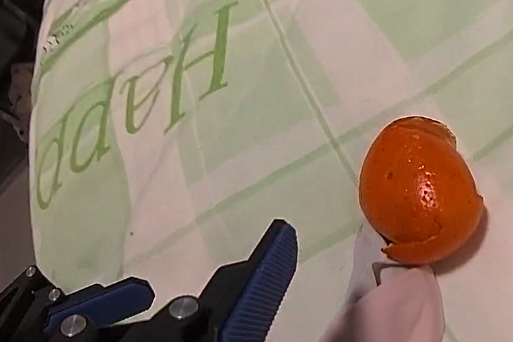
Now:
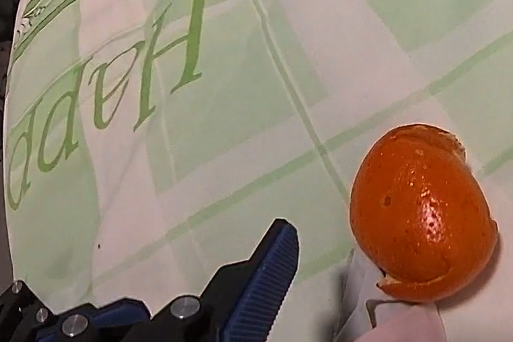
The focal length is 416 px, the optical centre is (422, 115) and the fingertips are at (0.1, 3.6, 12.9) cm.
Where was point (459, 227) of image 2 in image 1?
[448, 194]
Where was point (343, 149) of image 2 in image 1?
[353, 143]
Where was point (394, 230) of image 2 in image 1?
[395, 198]
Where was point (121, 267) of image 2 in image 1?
[153, 250]
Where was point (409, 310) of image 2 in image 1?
[409, 272]
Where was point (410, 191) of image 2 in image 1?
[408, 166]
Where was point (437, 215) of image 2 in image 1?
[430, 185]
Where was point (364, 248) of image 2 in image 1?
[370, 219]
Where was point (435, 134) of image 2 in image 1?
[429, 124]
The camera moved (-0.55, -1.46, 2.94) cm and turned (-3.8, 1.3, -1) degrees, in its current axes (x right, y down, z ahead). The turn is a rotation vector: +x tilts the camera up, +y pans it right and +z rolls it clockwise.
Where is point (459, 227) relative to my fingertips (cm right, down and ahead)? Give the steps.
Same point in image 1: (448, 194)
Lens distortion: small
Without the rotation = (448, 194) rotated by (3.8, -1.3, 1) degrees = (437, 166)
Shift in y = 166 − 227 = -61 px
Pixels from centre = 166 − 115 = 51 px
Depth = (focal length × move down − pixels from centre × move ahead) / shift = (416 × (-1.46) − 51 × 2.94) / (-61) = (-607.36 − 149.94) / (-61) = -757.3 / (-61) = 12.4 cm
Right of the camera = (x − centre x) × depth / focal length = (459 − 422) × 12.4 / 416 = 1.1 cm
Down from the camera = (y − centre y) × depth / focal length = (227 − 115) × 12.4 / 416 = 3.3 cm
From the fingertips = (right, down, depth) − fingertips = (1.1, 3.3, 12.4) − (0.1, 3.6, 12.9) = (1.0, -0.3, -0.5) cm
Between the fingers? yes
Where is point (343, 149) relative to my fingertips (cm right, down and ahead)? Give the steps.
Same point in image 1: (353, 143)
Lens distortion: small
Without the rotation = (353, 143) rotated by (3.8, -1.3, 1) degrees = (343, 114)
Shift in y = 114 − 149 = -35 px
Pixels from centre = 114 − 115 = -1 px
Depth = (focal length × move down − pixels from centre × move ahead) / shift = (416 × (-1.46) − (-1) × 2.94) / (-35) = (-607.36 − (-2.94)) / (-35) = -604.42 / (-35) = 17.3 cm
Right of the camera = (x − centre x) × depth / focal length = (343 − 422) × 17.3 / 416 = -3.3 cm
Down from the camera = (y − centre y) × depth / focal length = (149 − 115) × 17.3 / 416 = 1.4 cm
From the fingertips = (right, down, depth) − fingertips = (-3.3, 1.4, 17.3) − (0.1, 3.6, 12.9) = (-3.4, -2.2, 4.4) cm
Between the fingers? no
